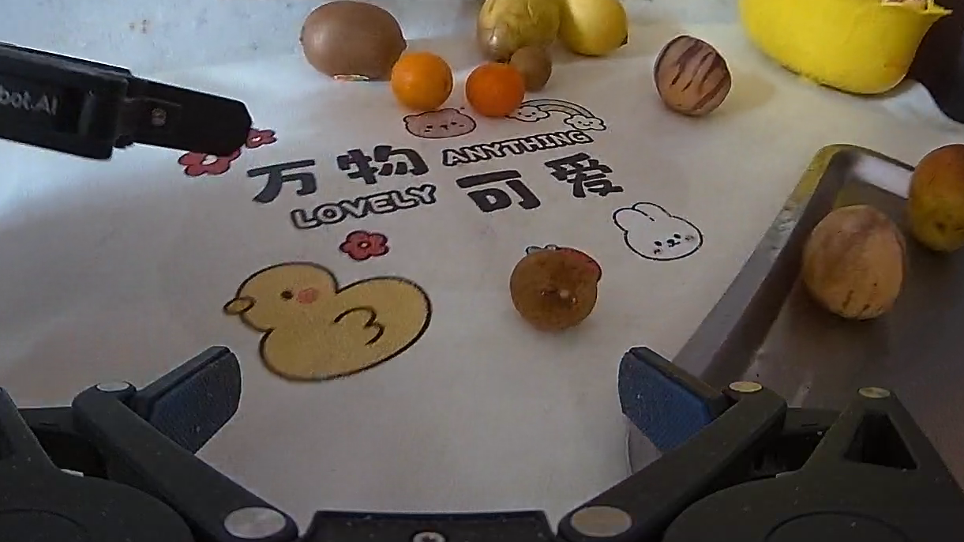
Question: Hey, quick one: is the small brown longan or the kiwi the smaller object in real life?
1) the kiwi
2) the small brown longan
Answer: 2

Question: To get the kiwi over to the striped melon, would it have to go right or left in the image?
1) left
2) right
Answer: 2

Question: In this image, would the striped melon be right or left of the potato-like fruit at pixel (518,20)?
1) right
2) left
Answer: 1

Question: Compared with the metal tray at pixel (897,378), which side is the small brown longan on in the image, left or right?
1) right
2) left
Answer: 2

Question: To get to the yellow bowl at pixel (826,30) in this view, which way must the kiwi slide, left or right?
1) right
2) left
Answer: 1

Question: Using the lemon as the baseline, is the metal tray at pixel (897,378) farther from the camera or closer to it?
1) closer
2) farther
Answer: 1

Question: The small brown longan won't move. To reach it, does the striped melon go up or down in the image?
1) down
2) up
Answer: 1

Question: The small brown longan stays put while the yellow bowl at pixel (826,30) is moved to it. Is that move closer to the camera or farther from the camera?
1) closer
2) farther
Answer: 1

